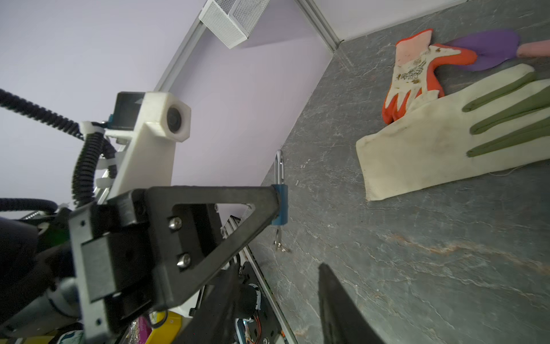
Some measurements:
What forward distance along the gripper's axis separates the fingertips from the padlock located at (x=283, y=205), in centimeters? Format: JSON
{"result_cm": 4}
